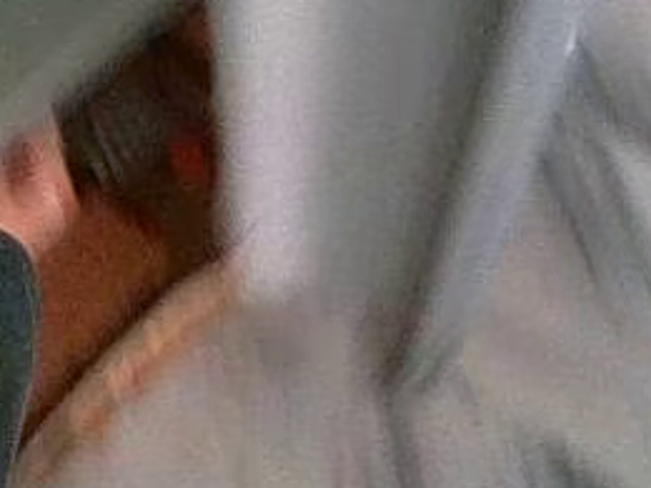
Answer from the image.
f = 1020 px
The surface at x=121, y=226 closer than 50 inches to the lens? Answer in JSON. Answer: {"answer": true}
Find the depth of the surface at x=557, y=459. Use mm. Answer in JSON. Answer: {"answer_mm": 826}
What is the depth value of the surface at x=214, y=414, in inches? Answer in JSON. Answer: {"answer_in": 32.5}
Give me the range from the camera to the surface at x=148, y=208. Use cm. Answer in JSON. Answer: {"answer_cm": 83.4}
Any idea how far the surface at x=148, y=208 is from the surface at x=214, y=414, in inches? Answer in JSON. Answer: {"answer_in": 7.0}
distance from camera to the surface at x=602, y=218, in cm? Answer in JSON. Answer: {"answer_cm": 92.9}
